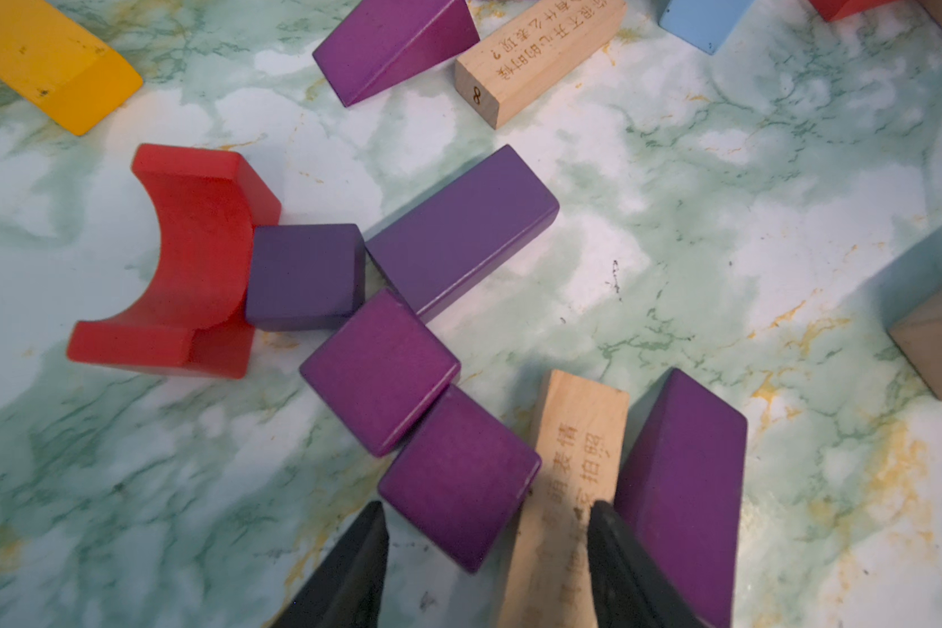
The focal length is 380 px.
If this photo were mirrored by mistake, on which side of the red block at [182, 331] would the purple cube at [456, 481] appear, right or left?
left
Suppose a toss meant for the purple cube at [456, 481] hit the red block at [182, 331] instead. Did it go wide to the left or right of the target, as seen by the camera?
left
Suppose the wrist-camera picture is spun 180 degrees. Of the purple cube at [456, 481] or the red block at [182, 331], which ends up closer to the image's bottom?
the red block
